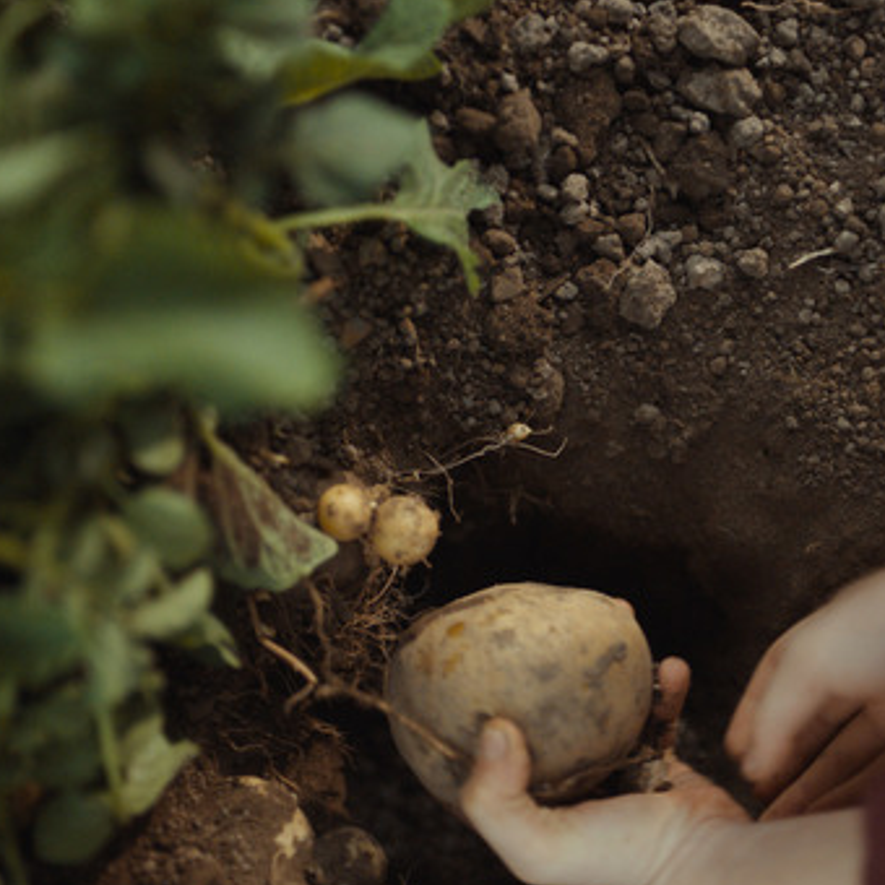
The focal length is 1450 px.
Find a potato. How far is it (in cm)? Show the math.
Position in the image: (521, 683)
Edges: (386, 696), (652, 675)
Size in the image = sqrt((652 - 386)^2 + (696 - 675)^2) = 267 px
Actual size ≈ 9.7 cm
Distance from the camera = focal length * actual size / size in the image = 1450 * 9.7 / 267 = 52.7 cm
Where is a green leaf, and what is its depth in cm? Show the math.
Position in the image: (191, 355)
Edges: (27, 357), (334, 355)
Size in the image = sqrt((334 - 27)^2 + (357 - 355)^2) = 307 px
Actual size ≈ 6.4 cm
Distance from the camera = focal length * actual size / size in the image = 1450 * 6.4 / 307 = 30.2 cm
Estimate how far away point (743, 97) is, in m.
0.56
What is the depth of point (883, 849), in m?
0.42
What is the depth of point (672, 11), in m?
0.56
